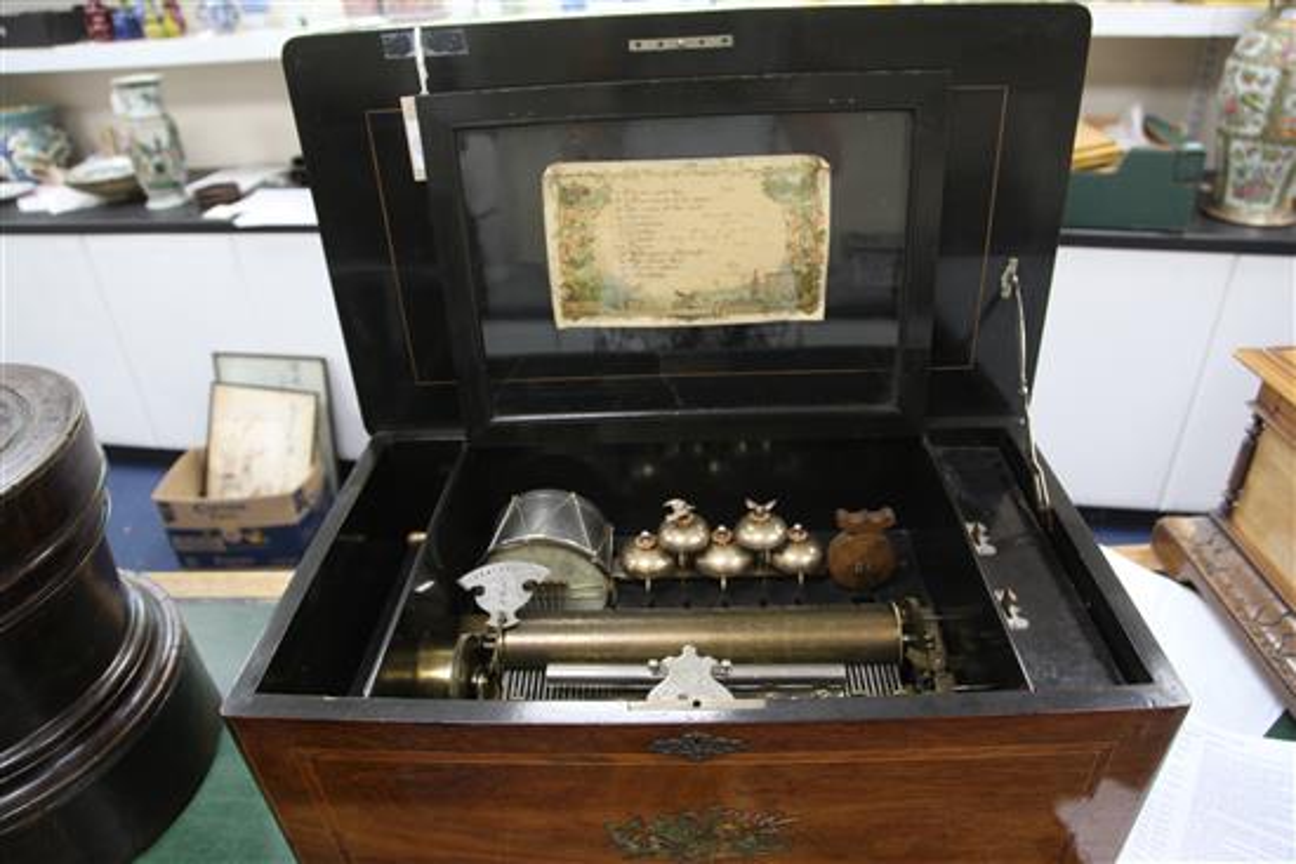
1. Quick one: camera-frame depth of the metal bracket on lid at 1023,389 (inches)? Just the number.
34.0
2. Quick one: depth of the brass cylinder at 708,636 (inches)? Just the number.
31.2
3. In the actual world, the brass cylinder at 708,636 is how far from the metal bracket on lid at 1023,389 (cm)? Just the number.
29.8
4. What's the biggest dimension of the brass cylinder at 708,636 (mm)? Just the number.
269
